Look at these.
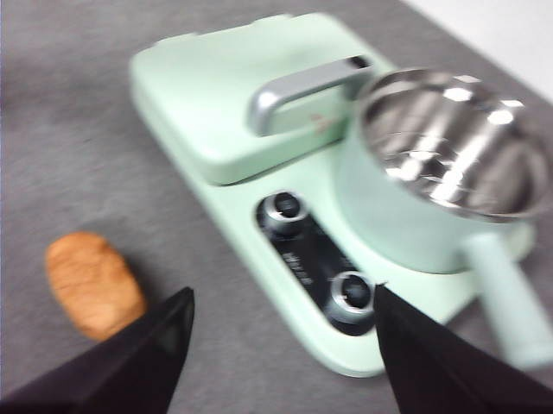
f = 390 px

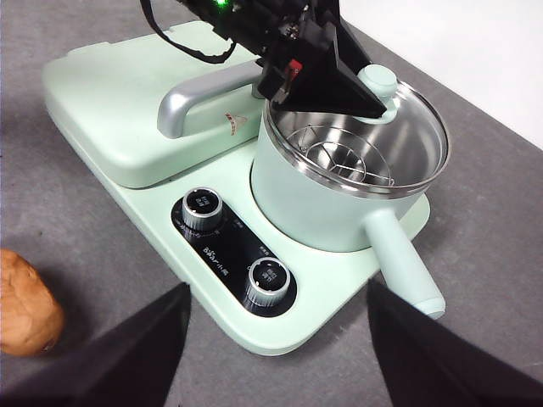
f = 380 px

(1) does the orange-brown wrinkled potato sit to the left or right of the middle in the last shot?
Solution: left
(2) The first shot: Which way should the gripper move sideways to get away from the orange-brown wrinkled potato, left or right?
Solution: right
